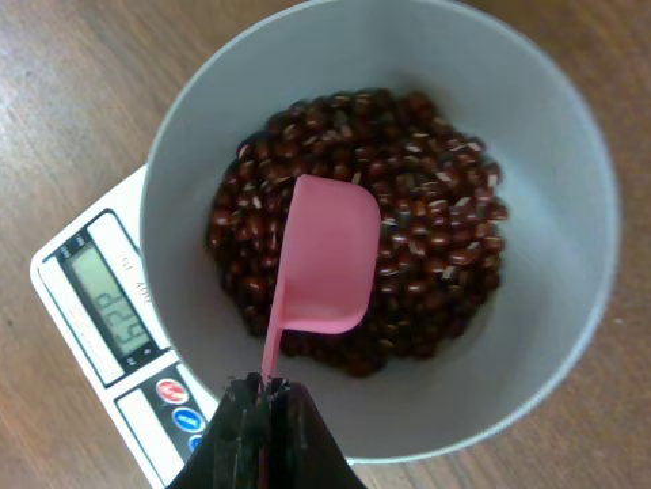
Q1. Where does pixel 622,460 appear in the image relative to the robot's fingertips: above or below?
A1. Below

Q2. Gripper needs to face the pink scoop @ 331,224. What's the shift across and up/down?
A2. Right: 1.4 centimeters, up: 2.8 centimeters

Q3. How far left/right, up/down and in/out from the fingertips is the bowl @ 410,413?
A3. Right: 3.9 centimeters, down: 2.6 centimeters, forward: 2.3 centimeters

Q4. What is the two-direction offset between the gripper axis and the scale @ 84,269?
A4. Left: 8.9 centimeters, down: 2.4 centimeters

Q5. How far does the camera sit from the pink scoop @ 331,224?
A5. 11.3 centimeters

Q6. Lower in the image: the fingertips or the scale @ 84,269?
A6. The fingertips

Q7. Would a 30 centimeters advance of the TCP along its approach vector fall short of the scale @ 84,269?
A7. No

